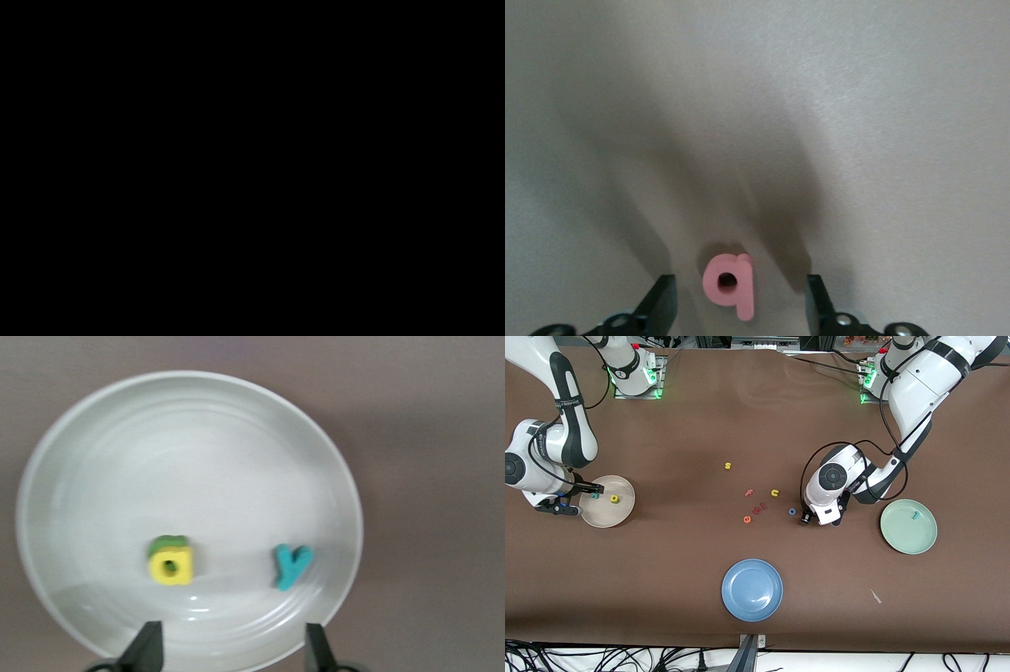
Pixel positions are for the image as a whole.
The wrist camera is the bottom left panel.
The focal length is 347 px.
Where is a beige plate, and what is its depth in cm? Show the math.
Location: (77, 458)
Edges: (26, 468), (354, 580)
Span in pixels = √((354 − 26)² + (580 − 468)²) = 347 px
True span ≈ 19.8 cm
Distance from the camera = focal length × true span ÷ span in pixels = 347 × 19.8 ÷ 347 = 19.8 cm
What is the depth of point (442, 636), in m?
0.275
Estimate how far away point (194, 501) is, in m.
0.216
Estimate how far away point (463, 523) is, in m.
0.241
